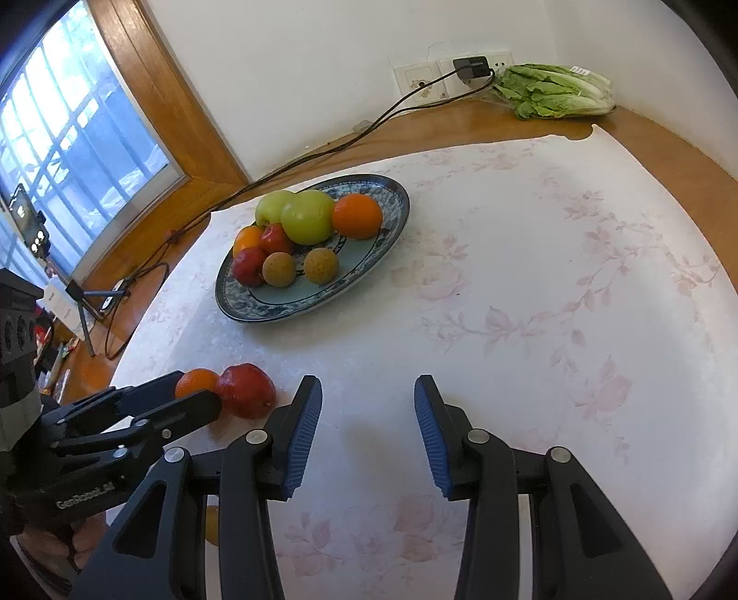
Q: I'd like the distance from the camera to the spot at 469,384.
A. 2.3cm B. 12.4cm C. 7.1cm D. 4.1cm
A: B
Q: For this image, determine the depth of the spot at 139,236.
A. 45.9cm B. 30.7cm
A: A
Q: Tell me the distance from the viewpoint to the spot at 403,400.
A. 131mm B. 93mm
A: A
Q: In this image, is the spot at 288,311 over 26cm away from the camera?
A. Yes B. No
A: B
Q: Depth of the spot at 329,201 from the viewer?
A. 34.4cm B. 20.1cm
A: B
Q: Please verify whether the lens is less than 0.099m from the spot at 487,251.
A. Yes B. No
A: B
